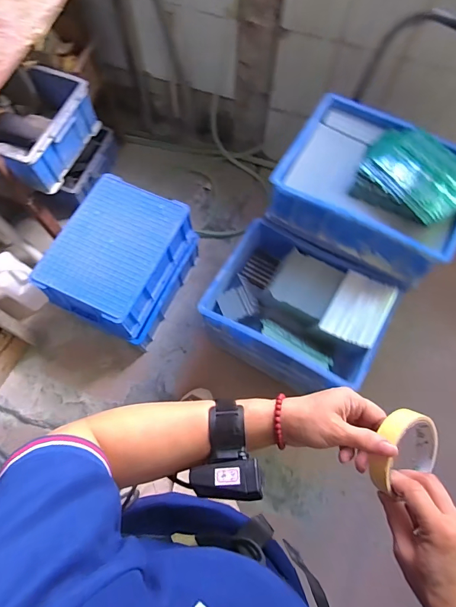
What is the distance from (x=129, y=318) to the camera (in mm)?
1199

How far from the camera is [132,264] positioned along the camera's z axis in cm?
114.5

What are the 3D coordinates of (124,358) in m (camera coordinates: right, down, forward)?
(-0.402, 0.212, 1.410)

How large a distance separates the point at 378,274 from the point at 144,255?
70.6cm

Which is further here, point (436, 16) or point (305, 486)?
point (305, 486)

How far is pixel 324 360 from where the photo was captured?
965mm

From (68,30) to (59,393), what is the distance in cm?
124.9

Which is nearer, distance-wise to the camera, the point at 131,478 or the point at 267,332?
the point at 131,478

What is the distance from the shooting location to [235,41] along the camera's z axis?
1249mm

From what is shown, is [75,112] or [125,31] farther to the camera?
[125,31]

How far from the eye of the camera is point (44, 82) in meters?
1.20

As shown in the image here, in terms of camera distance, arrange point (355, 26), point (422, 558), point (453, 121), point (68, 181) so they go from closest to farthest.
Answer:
point (422, 558)
point (355, 26)
point (453, 121)
point (68, 181)

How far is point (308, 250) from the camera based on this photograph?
1.08m

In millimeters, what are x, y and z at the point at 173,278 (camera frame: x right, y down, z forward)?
(-199, -89, 1328)

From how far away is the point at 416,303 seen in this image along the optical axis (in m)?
1.75

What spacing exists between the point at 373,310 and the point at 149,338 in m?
0.80

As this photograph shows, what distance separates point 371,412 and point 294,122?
1.34 meters

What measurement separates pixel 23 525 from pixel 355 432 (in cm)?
27.8

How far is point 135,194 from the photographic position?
4.098 ft

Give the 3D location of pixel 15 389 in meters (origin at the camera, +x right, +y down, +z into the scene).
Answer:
(-0.768, 0.311, 1.316)

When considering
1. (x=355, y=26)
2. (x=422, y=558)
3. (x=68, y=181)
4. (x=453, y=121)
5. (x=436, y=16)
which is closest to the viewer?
(x=422, y=558)

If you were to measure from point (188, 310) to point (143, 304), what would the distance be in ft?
0.89

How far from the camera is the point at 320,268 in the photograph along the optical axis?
107.6cm
